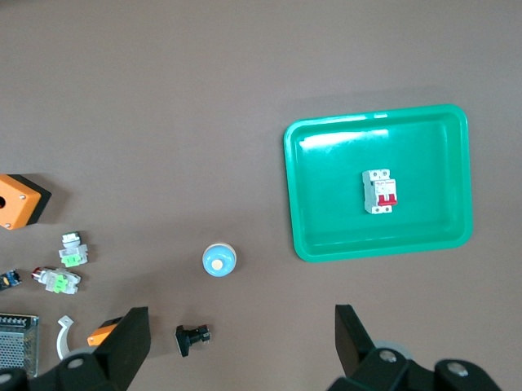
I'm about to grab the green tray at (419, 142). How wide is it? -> The green tray at (419, 142): about 333 millimetres.
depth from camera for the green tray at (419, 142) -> That's 593 millimetres.
